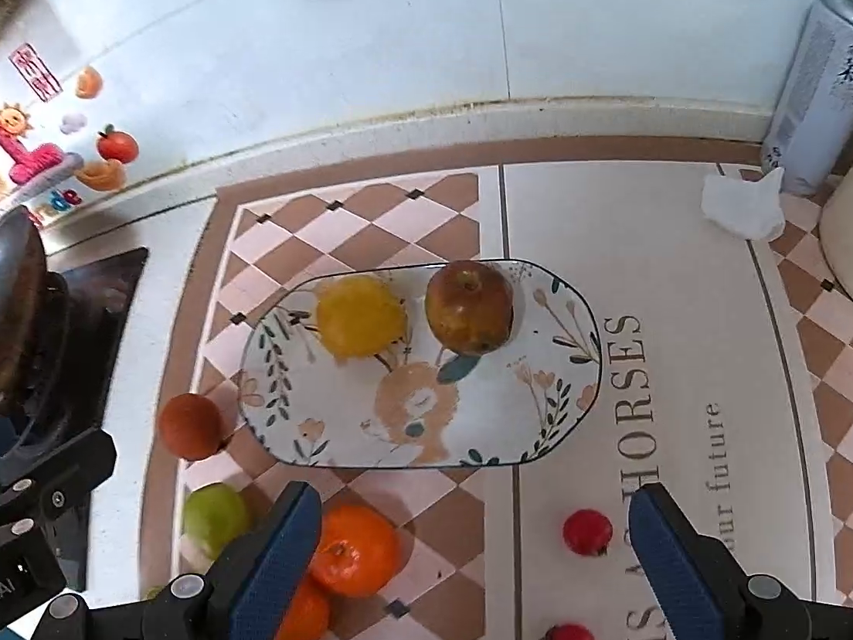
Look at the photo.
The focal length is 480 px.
- Width of the yellow fruit please. Roughly is fine.
- 7 cm
- How broad is the brownish-red apple? Roughly is fine.
- 6 cm
- How far is the brownish-red apple at (470, 307) from the spray can at (829, 93)? Roughly is fine.
- 37 cm
- the depth at the oblong plate? Roughly is fine.
- 35 cm
